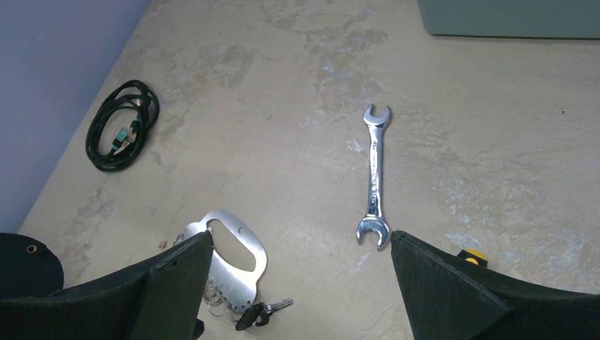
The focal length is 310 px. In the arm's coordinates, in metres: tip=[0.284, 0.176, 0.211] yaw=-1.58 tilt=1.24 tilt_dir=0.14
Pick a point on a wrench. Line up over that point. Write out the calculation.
Wrench: at (371, 223)
Where the gripper would land: (381, 267)
Offset right in the picture ≈ -0.005 m
Offset up in the picture ≈ 0.045 m
Picture right, in the arm's axes = (cos(yaw), sin(yaw)) = (cos(-1.58), sin(-1.58)) = (-0.009, -1.000)
Picture up, in the arm's axes = (-sin(yaw), cos(yaw)) = (1.000, -0.009)
Move = offset right · picture right + offset up · picture up = -0.005 · (-0.009, -1.000) + 0.045 · (1.000, -0.009) = (0.045, 0.005) m
New position = tip + move = (0.284, 0.176) + (0.045, 0.005) = (0.329, 0.181) m
Distance to move = √(0.045² + 0.005²) = 0.045 m
Lined up before the move (within 0.02 m)? 0.045 ≥ 0.02, so no
